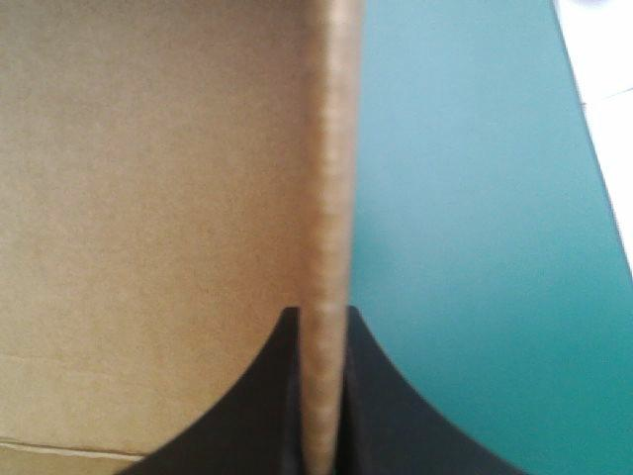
1. From the camera, how far is pixel x=168, y=161?
15.3cm
2. How far is pixel x=423, y=46 to pixel x=168, y=161?
14.3cm
3. the depth at pixel x=452, y=46?
23.5cm
